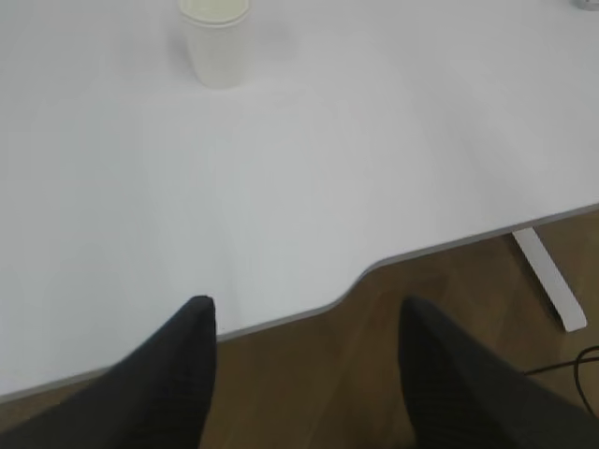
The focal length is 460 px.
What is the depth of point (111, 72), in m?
0.472
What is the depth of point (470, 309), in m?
1.118
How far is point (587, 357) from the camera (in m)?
1.080
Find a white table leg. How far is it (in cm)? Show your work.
Position in the image: (539, 259)
Edge pixels: (541, 284), (561, 273)
Span in pixels = √((561 − 541)² + (284 − 273)²) = 23 px
Real span ≈ 6.0 cm
Distance = focal length × real span ÷ span in pixels = 460 × 6.0 ÷ 23 = 120.0 cm
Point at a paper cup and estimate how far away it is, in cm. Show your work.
Position in the image: (215, 23)
Edge pixels: (187, 44), (244, 44)
Span in pixels = 244 − 187 = 57 px
Real span ≈ 5.2 cm
Distance = focal length × real span ÷ span in pixels = 460 × 5.2 ÷ 57 = 42.0 cm
